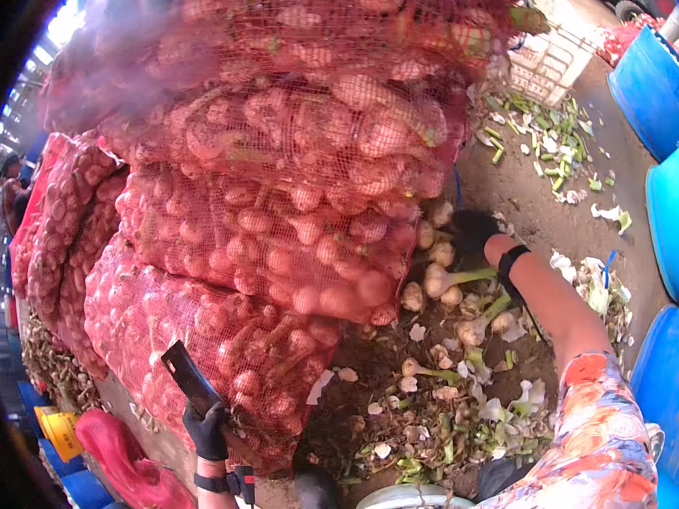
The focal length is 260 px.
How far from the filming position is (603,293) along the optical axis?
1.096ft

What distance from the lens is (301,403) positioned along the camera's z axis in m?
0.39

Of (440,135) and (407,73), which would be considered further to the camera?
(440,135)

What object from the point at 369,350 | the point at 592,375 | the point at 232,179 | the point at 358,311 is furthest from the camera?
the point at 369,350

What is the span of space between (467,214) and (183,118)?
20.56 inches

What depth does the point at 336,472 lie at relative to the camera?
42.6 cm

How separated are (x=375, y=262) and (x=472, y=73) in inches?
12.47

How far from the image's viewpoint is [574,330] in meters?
0.20

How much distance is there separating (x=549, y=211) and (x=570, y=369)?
443 millimetres

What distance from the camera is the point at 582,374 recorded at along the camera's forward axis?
0.15 m

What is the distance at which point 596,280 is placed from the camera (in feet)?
1.16

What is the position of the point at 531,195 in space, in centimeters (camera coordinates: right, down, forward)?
(43.8, -14.0, 46.8)

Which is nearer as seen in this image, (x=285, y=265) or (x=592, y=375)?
(x=592, y=375)

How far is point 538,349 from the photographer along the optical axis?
15.83 inches

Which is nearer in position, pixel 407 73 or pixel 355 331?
pixel 407 73

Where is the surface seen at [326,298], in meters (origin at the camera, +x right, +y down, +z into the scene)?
(-0.021, 0.071, 0.417)

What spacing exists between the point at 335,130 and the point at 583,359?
34.5 centimetres

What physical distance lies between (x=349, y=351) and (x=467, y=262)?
291mm

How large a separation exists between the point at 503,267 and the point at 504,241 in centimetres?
10.4

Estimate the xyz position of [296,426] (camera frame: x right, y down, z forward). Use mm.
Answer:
(-84, 291, 370)

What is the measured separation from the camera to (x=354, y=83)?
204 millimetres

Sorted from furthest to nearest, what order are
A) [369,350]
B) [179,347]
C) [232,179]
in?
[369,350], [232,179], [179,347]

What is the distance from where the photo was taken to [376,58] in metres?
0.14
